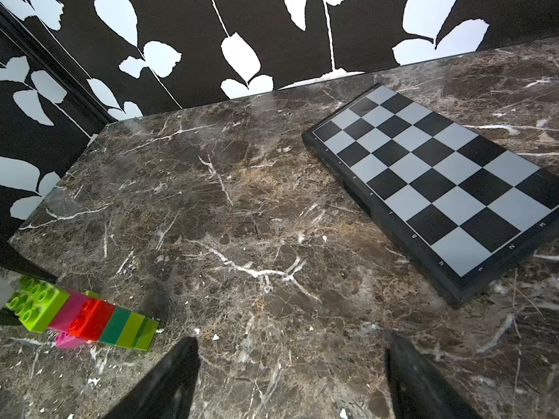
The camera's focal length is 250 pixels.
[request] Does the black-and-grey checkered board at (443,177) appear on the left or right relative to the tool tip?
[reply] Right
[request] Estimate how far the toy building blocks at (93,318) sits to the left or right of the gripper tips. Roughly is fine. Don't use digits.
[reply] Left: one hundred eighty-seven millimetres
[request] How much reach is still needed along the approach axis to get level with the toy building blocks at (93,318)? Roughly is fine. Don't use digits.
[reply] Ninety-nine millimetres
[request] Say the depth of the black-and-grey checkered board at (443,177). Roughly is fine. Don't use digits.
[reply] Two hundred sixty-two millimetres
